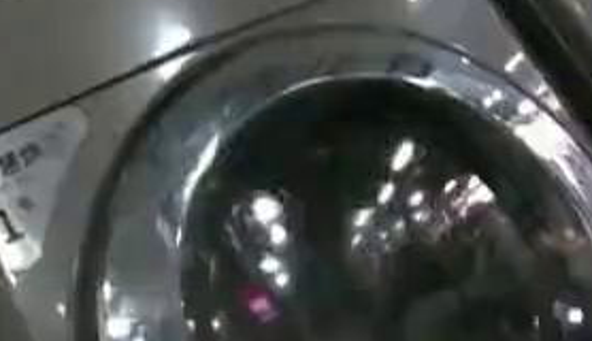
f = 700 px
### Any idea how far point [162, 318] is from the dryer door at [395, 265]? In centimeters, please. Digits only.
26.9

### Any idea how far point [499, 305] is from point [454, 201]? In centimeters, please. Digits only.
11.1

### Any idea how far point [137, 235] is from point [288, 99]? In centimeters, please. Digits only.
19.2

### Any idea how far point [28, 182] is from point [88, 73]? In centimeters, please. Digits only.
11.8

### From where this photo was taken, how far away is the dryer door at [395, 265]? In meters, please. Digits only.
0.719

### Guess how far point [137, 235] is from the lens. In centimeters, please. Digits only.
56.2

